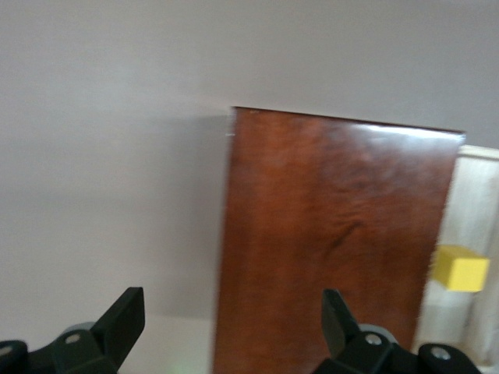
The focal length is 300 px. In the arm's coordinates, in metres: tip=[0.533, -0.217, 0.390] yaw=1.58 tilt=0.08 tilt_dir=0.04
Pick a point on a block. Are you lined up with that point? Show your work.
Block: pixel (460, 268)
Where the gripper would land: (242, 218)
Error right in the image: about 0.290 m
Error up in the image: about -0.088 m
Image right, in the arm's axes = (cos(yaw), sin(yaw)) = (cos(1.58), sin(1.58)) = (-0.009, 1.000)
Image up, in the arm's axes = (-sin(yaw), cos(yaw)) = (-1.000, -0.009)
Move = error right * image right + error up * image up = 0.290 * (-0.009, 1.000) + (-0.088) * (-1.000, -0.009) = (0.085, 0.291) m
New position = tip + move = (0.533, -0.217) + (0.085, 0.291) = (0.618, 0.074) m
Length of the move = sqrt(0.085^2 + 0.291^2) = 0.303 m
Lined up (within 0.02 m)? 0.303 >= 0.02, so no
